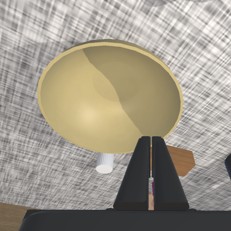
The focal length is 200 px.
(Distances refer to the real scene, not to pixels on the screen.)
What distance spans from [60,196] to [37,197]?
51 mm

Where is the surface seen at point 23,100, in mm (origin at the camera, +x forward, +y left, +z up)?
(301, 123, 21)

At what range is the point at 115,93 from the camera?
27.4cm

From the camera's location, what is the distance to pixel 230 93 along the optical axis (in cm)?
26.0

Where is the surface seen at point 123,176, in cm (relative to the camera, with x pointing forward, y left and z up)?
(42.2, -1.7, -12.7)

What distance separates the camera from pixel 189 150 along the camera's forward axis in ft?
1.150

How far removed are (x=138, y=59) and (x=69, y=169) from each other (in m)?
0.273

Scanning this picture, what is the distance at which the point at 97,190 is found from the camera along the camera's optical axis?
465 millimetres

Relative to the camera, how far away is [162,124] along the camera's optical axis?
25.4cm

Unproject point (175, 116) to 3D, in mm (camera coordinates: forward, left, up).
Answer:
(228, -71, -1)

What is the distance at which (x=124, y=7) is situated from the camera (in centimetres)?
20.5

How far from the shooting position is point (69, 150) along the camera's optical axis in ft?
1.217

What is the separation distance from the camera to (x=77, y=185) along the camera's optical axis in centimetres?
45.4

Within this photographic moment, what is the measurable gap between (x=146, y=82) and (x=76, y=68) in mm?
85

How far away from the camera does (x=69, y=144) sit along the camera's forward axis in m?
0.361
